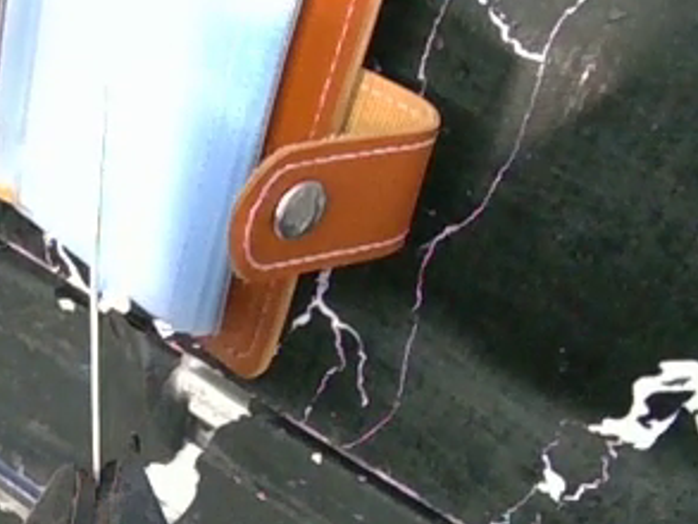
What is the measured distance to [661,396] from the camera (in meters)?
0.194

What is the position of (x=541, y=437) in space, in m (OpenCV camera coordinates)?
(0.036, 0.034, 0.205)

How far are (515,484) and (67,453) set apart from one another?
0.393 ft

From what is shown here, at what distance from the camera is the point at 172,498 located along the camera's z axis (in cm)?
25.3

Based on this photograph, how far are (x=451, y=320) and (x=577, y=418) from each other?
29 mm

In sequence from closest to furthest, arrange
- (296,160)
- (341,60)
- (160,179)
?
(296,160) < (341,60) < (160,179)

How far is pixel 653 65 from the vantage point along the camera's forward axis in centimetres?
17.9

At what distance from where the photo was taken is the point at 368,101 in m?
0.176

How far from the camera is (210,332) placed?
197 mm

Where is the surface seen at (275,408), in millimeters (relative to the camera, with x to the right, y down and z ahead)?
(-17, 33, 229)

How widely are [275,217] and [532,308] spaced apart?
0.066m

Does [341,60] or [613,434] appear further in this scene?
[613,434]

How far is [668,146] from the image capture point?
0.182m

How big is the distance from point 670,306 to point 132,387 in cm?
12.3

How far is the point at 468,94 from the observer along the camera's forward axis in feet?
0.629

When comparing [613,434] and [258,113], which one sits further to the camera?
[613,434]

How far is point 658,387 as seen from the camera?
19.4cm

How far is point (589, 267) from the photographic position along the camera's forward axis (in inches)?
7.58

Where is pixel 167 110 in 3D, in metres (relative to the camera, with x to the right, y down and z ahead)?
(-0.034, -0.028, 0.190)

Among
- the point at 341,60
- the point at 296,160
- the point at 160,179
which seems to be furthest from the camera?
the point at 160,179

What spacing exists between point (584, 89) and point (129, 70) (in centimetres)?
8.1

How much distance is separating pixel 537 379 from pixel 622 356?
1.6cm
